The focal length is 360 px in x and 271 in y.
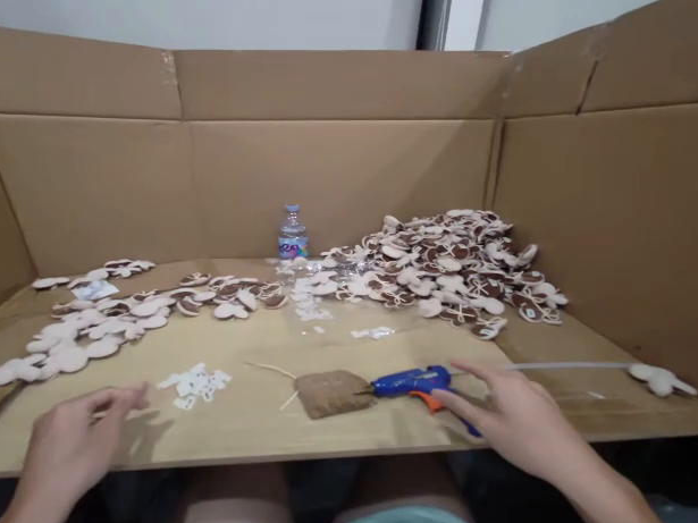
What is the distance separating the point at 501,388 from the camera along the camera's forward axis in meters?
0.331

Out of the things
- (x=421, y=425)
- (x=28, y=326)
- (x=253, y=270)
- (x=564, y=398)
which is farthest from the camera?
(x=253, y=270)

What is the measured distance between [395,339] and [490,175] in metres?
0.594

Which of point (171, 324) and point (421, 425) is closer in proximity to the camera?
point (421, 425)

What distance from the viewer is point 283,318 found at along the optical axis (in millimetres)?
630

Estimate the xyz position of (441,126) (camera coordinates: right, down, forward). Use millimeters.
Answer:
(212, -420, 819)

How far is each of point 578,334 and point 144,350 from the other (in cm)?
67.6

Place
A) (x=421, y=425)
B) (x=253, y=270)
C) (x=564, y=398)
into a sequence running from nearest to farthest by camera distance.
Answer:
1. (x=421, y=425)
2. (x=564, y=398)
3. (x=253, y=270)

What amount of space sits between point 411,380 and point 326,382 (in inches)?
4.18

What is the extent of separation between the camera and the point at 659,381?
0.511m

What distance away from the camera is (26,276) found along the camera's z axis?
2.192ft

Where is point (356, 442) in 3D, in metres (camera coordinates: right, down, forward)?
(0.004, 0.252, 0.411)

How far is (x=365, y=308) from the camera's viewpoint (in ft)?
2.222

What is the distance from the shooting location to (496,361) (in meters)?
0.556

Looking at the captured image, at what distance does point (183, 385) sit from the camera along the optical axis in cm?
46.1

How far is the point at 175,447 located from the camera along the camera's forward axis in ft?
1.256

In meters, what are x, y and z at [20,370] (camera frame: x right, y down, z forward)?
(-0.422, 0.186, 0.434)

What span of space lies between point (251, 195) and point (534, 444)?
2.485 ft

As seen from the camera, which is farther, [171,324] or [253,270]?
[253,270]

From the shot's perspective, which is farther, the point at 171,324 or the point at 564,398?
the point at 171,324

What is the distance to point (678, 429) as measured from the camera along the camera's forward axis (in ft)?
1.558

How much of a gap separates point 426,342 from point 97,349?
1.609 feet

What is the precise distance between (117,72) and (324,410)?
0.864 m
